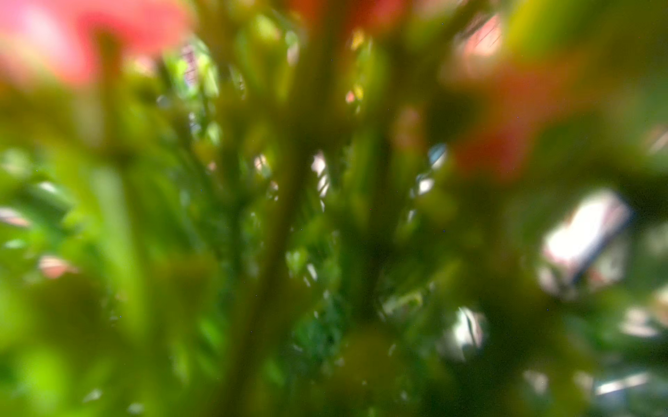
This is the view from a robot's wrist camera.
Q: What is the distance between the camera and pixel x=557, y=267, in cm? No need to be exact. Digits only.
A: 8
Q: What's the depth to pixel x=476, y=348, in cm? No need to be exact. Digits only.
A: 7
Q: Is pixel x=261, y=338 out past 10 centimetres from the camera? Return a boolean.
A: False
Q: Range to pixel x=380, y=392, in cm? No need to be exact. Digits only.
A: 7
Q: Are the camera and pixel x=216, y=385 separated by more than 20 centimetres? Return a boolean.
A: False
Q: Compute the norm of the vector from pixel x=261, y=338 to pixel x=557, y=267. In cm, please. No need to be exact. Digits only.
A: 10
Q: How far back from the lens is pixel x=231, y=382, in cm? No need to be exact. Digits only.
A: 7
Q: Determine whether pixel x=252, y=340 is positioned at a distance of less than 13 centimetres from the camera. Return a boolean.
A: True
